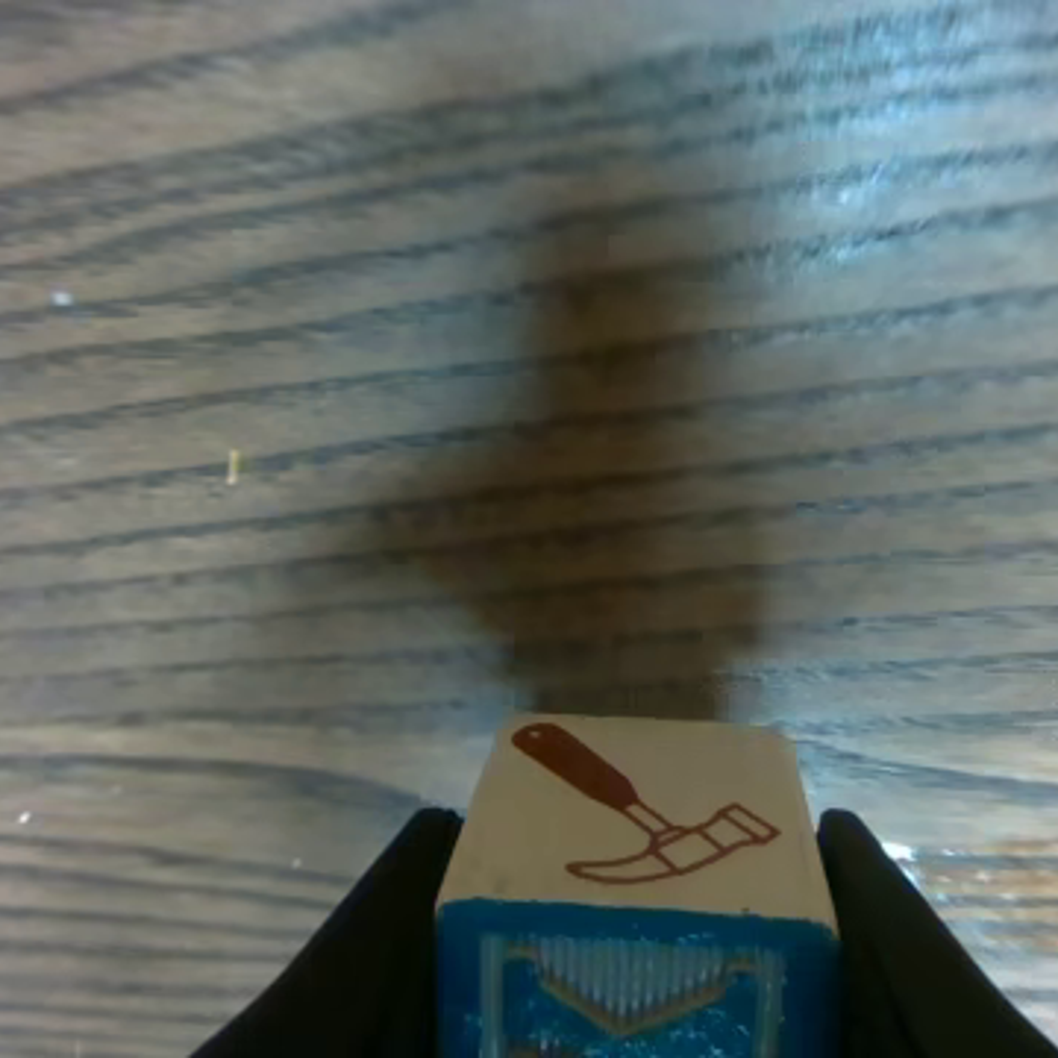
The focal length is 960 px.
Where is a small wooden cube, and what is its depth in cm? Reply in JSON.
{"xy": [639, 924], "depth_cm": 7.3}
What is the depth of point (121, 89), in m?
0.105
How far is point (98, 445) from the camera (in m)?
0.116
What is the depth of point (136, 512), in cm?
11.8
